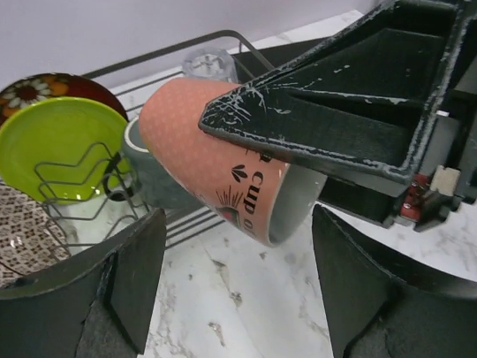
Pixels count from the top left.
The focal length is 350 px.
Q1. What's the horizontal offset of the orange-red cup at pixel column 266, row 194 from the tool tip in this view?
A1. right 0.011 metres

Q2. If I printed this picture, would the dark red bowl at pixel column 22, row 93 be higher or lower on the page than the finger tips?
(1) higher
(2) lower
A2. 1

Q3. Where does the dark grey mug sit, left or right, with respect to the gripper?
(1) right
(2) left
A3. 2

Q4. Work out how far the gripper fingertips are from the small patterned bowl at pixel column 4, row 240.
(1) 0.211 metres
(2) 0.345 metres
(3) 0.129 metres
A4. 2

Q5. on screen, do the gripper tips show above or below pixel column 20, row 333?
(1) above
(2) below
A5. 1

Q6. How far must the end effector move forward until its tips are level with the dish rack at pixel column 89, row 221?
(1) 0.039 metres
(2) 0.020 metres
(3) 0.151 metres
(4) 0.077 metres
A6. 3

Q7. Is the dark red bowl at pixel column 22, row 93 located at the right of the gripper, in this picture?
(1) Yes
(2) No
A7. 2

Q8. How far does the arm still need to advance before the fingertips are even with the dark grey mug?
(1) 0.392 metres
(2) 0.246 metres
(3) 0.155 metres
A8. 3

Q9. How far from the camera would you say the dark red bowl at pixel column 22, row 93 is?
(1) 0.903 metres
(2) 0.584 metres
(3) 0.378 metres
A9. 3

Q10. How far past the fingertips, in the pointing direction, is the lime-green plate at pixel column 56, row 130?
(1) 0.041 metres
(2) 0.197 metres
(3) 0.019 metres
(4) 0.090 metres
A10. 2

